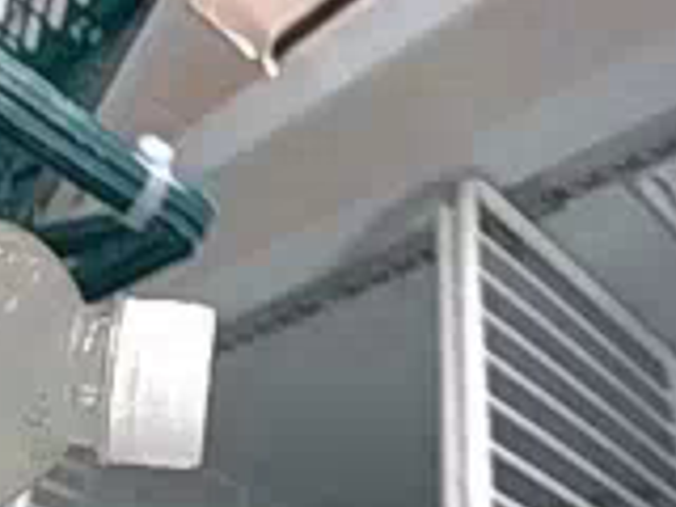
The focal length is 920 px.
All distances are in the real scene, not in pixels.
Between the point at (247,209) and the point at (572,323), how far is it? Somewhere around 14.3 centimeters.
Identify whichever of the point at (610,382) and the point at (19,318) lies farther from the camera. I'd go with the point at (610,382).
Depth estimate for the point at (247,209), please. Roughly 38.9 centimeters from the viewpoint.
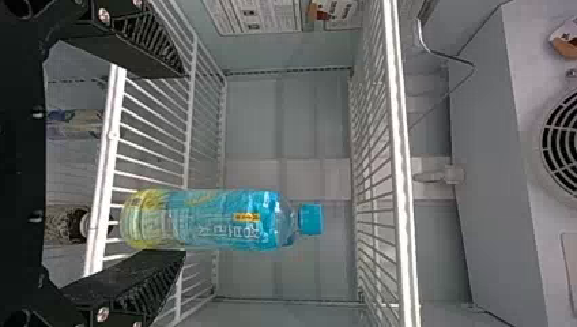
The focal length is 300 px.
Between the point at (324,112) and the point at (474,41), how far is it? Somewhere around 29.6 centimeters.
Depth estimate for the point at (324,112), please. Roughly 63.9 centimeters from the viewpoint.
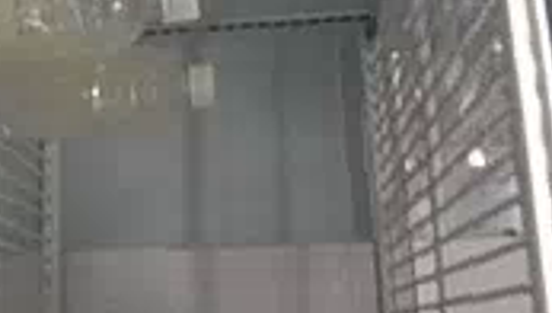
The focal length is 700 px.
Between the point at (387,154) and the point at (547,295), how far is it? Somewhere around 31.2 centimeters.
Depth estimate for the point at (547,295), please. Roughly 23.7 centimeters from the viewpoint.
